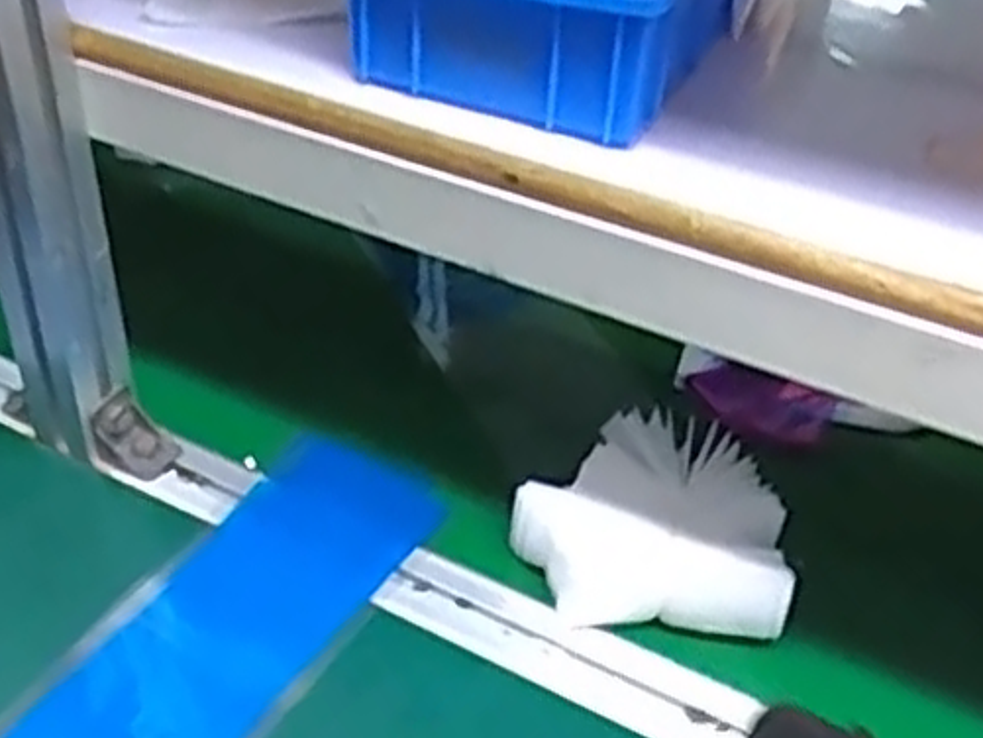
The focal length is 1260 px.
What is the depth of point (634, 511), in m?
0.565
